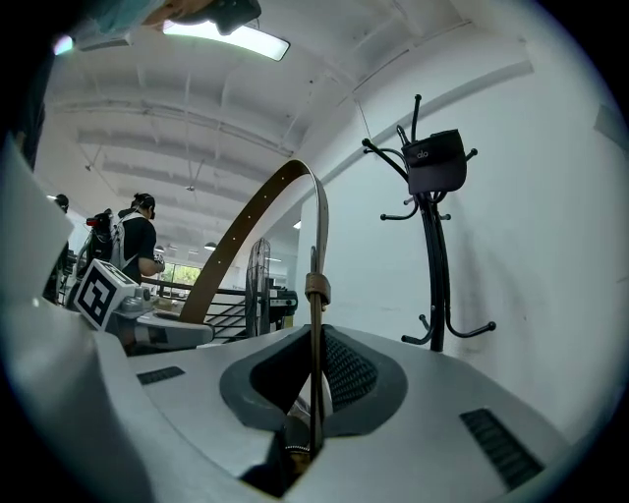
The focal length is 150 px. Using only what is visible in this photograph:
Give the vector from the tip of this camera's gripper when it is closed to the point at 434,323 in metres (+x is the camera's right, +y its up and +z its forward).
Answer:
(0.289, -0.118, 0.171)

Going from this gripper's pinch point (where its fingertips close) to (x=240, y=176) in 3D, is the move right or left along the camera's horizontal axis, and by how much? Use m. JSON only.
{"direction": "left", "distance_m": 1.695}

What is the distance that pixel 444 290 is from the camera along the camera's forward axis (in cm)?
28.6

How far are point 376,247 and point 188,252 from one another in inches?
233.03

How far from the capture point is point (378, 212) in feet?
2.726

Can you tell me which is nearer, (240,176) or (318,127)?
(318,127)

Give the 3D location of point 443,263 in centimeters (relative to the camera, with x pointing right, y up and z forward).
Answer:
(31.4, -2.9, 30.1)

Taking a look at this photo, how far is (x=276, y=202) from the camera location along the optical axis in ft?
8.368

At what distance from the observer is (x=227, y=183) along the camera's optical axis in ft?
10.046

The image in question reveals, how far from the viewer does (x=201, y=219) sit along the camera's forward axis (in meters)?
3.890

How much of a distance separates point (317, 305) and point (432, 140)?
15.13 inches

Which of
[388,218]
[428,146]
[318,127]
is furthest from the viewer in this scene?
[318,127]

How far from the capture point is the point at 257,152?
2.418 metres

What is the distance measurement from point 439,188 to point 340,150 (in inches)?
48.68

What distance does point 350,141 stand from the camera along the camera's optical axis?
1096mm

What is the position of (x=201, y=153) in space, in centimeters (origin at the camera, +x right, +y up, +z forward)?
(-234.2, 201.2, 226.2)

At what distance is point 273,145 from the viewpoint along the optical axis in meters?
2.139

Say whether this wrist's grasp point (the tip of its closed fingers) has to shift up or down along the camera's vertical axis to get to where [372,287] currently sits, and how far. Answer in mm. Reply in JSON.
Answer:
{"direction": "down", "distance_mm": 141}

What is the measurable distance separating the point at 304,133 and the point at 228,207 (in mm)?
2921

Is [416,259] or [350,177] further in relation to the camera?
[350,177]

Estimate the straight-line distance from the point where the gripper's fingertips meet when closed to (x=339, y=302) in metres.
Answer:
0.912

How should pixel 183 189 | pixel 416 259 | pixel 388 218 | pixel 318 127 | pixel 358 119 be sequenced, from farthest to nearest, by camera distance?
pixel 183 189 → pixel 318 127 → pixel 358 119 → pixel 416 259 → pixel 388 218

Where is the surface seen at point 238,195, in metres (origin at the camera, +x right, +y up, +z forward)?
(-1.992, 1.429, 3.408)

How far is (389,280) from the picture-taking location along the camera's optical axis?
0.700m

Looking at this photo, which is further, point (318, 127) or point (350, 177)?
point (318, 127)

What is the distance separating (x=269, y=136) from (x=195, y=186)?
7.592ft

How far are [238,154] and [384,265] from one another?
325.2 cm
